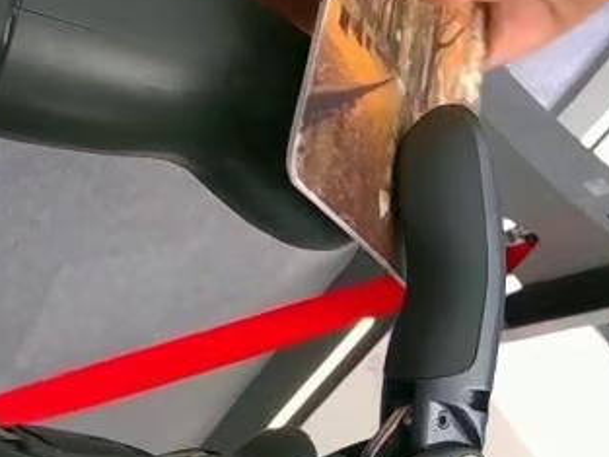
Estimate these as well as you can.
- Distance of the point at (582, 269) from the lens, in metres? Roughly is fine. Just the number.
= 1.23
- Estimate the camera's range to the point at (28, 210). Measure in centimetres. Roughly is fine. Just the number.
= 221
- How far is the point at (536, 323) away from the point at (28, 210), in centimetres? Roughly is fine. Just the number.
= 147
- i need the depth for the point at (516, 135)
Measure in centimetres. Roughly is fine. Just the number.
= 133
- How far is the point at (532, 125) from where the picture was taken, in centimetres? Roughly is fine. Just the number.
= 140
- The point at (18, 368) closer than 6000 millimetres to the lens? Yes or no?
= Yes.
